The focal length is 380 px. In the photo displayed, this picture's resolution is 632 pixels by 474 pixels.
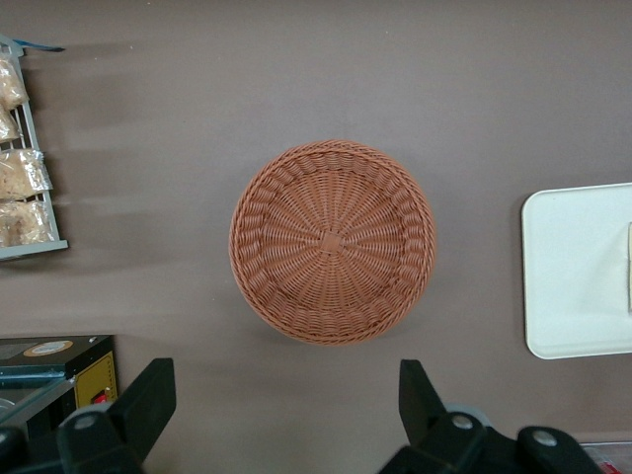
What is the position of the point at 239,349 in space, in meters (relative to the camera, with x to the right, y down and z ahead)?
(-0.129, 0.173, 0.620)

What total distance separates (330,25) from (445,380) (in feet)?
1.90

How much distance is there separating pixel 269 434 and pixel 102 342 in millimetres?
306

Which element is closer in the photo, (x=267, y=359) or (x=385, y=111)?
(x=385, y=111)

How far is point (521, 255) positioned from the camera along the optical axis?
1.945 feet

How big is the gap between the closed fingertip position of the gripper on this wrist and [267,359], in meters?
0.48

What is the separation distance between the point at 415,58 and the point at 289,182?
26.2 cm

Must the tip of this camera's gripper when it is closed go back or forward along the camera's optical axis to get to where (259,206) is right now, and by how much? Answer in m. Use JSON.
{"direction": "forward", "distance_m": 0.401}

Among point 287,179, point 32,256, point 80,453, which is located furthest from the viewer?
point 32,256

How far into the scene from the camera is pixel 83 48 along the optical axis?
0.58 meters

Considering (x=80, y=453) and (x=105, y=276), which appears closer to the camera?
(x=80, y=453)

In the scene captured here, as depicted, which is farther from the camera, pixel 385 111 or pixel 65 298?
pixel 65 298

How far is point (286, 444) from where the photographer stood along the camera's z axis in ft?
2.08

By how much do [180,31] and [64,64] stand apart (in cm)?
18.6

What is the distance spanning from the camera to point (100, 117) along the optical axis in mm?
588

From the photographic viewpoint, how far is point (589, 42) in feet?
1.83

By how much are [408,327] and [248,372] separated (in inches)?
10.60

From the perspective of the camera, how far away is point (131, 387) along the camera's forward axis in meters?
0.12

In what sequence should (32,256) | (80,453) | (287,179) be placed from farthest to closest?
(32,256) → (287,179) → (80,453)

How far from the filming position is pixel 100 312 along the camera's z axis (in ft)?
2.04

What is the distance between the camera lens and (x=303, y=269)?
1.942ft

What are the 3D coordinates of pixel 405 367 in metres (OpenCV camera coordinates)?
(0.032, 0.046, 0.140)

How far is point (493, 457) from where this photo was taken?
0.320 ft

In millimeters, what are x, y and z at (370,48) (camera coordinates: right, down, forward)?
(77, -288, 567)

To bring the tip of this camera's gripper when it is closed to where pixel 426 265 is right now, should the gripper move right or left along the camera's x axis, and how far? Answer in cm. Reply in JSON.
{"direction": "right", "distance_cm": 16.5}

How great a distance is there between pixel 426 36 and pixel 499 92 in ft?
0.45

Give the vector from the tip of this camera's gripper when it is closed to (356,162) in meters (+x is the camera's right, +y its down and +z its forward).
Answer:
(0.067, -0.167, 0.385)
